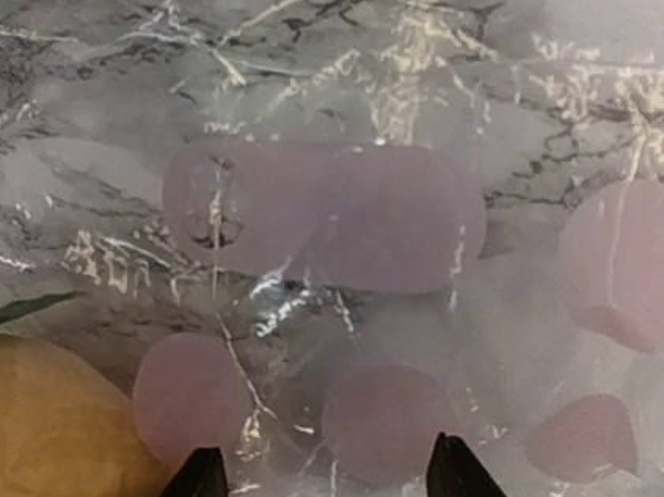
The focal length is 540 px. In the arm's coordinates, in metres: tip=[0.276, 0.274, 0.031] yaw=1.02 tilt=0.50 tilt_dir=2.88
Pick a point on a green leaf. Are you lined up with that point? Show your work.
Green leaf: pixel (8, 312)
Spot straight below the gripper: (340, 421)
Gap right in the image ≈ -0.090 m
Gap up in the image ≈ 0.020 m
Image right, in the arm's axes = (cos(yaw), sin(yaw)) = (cos(1.02), sin(1.02)) = (0.523, 0.852)
Image up, in the arm's axes = (-sin(yaw), cos(yaw)) = (-0.852, 0.523)
Move = gap right * image right + gap up * image up = -0.090 * (0.523, 0.852) + 0.020 * (-0.852, 0.523) = (-0.064, -0.066) m
Goal = tip + move = (0.276, 0.274) + (-0.064, -0.066) = (0.212, 0.208) m
Distance to move = sqrt((-0.064)^2 + (-0.066)^2) = 0.092 m
Lined up (within 0.02 m)? 0.092 >= 0.02, so no
